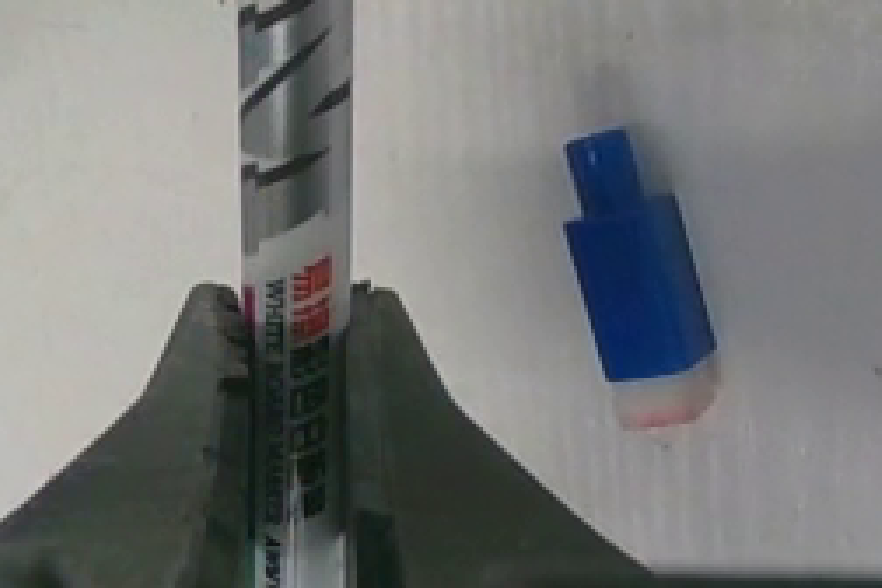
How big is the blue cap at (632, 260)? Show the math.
Physical size ~ 3.3 cm
Endpoints: (598, 136), (665, 375)
Size in the image = sqrt((665 - 598)**2 + (375 - 136)**2) = 248 px
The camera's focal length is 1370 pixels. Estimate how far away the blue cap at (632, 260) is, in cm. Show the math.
Distance = focal length * physical size / size in the image = 1370 * 3.3 / 248 = 18.2 cm
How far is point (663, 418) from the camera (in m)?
0.186
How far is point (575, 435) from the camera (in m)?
0.202
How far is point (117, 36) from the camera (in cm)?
24.1
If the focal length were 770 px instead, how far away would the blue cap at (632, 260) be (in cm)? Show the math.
Distance = focal length * physical size / size in the image = 770 * 3.3 / 248 = 10.2 cm
